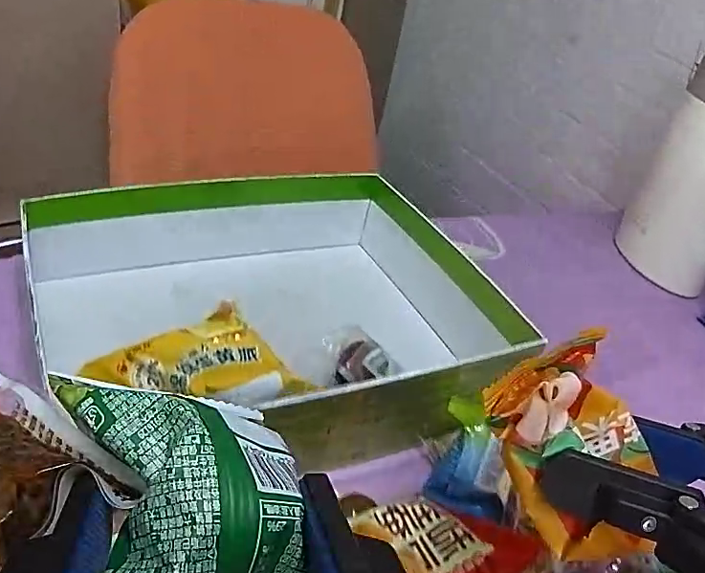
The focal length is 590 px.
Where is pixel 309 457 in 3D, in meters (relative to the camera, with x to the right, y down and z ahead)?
(-0.020, 0.087, 0.292)

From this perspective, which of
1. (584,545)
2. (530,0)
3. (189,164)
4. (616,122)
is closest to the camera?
(584,545)

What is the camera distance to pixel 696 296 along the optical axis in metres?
0.621

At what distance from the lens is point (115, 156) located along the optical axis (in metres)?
0.629

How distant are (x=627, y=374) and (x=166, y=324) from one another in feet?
1.221

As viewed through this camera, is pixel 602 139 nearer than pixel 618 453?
No

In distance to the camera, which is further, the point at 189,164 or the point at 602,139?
the point at 602,139

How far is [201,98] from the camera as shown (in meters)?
0.660

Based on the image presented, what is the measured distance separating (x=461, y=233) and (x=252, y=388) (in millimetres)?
342

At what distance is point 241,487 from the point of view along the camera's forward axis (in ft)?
0.321

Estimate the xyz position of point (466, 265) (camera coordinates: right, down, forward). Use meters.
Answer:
(0.079, -0.015, 0.401)

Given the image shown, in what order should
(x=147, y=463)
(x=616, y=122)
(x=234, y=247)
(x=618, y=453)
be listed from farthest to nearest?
(x=616, y=122) → (x=234, y=247) → (x=618, y=453) → (x=147, y=463)

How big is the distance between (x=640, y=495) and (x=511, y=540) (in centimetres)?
11.6

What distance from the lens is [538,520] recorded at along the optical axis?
0.551 feet

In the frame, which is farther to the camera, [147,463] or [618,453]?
[618,453]

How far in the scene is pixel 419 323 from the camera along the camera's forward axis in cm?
44.3

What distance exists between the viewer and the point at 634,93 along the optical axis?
715mm

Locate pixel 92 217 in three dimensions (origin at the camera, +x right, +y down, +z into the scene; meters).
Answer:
(-0.175, -0.050, 0.372)

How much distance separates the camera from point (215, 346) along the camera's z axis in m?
0.308

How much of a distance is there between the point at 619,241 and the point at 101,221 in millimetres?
568

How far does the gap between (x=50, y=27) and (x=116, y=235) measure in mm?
409

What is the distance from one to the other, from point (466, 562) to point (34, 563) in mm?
204

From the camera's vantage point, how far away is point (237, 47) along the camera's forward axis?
67.1cm
